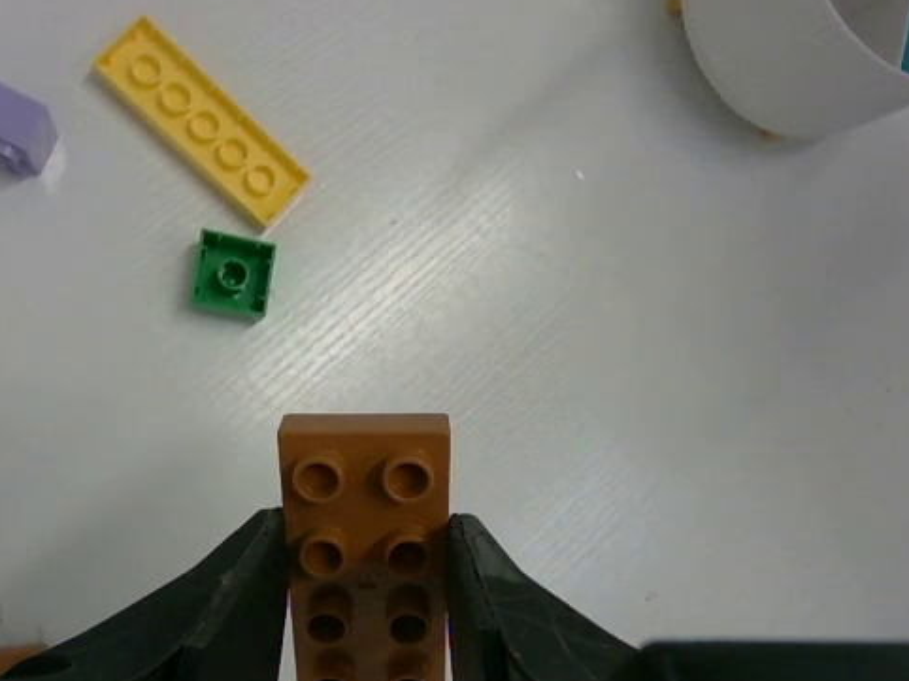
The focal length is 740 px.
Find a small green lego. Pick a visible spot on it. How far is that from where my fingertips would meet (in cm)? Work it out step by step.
Where the fingertips would meet: at (364, 528), depth ~ 14.9 cm
Small green lego: at (234, 263), depth ~ 31.3 cm
Ahead = object depth - fingertip depth = 31.3 - 14.9 = 16.4 cm
Right of the fingertips ~ -6.2 cm
Down from the fingertips ~ -9.5 cm
Straight-line distance = sqrt(ahead**2 + right**2 + down**2) = sqrt(16.4**2 + (-6.2)**2 + (-9.5)**2) = 19.9 cm
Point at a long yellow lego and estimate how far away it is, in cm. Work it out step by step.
Position in the image: (148, 70)
Edges: (117, 41), (287, 207)
Size in the image = sqrt((287 - 117)**2 + (207 - 41)**2) = 238 px
Real size ~ 9.7 cm
Distance = focal length * real size / size in the image = 740 * 9.7 / 238 = 30.2 cm
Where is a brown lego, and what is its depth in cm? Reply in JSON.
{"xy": [361, 476], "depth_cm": 13.6}
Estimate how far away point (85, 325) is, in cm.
31.2
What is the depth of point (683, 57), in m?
0.393
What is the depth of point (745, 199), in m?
0.407
